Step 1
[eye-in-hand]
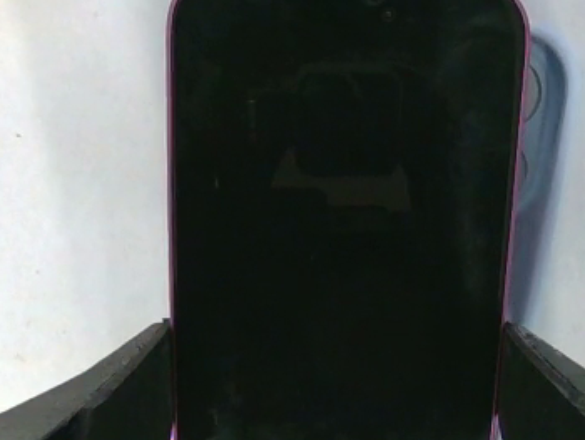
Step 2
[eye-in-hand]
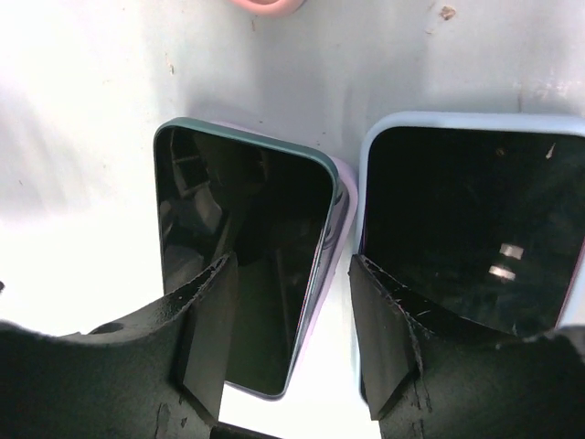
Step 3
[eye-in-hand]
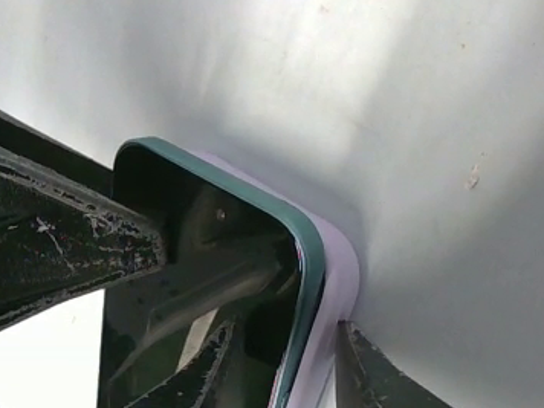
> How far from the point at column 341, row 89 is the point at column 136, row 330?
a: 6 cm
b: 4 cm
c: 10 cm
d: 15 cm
c
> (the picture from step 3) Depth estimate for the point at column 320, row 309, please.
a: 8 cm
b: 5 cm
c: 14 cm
c
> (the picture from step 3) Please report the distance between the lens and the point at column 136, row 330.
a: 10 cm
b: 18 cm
b
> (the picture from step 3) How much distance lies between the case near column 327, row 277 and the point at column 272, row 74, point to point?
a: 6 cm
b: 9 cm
a
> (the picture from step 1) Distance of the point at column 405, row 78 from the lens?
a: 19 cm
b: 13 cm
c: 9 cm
b
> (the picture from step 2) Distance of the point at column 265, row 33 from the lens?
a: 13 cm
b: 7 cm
a
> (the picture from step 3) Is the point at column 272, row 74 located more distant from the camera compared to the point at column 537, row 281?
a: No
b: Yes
b
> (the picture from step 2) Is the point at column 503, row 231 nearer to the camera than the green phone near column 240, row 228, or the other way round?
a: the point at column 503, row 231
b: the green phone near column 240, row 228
a
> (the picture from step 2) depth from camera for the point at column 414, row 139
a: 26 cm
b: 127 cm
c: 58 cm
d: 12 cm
d
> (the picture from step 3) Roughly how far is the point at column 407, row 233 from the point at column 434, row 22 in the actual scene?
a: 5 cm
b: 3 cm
a
